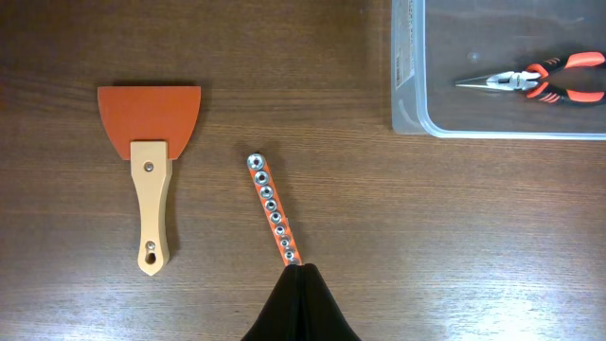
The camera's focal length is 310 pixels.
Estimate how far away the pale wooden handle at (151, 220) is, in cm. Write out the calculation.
Physical size: about 12.8 cm
Edge pixels: (151, 141), (151, 275)
Size in pixels = 275 - 141 = 134 px
Distance from the camera = focal length * physical size / size in pixels = 310 * 12.8 / 134 = 29.6 cm
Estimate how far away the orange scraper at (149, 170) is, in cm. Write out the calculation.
Physical size: about 18.0 cm
Edge pixels: (149, 86), (149, 274)
Size in pixels = 274 - 86 = 188 px
Distance from the camera = focal length * physical size / size in pixels = 310 * 18.0 / 188 = 29.7 cm
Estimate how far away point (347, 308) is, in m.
0.316
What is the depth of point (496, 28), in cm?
31.6
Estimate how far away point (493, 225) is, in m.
0.319
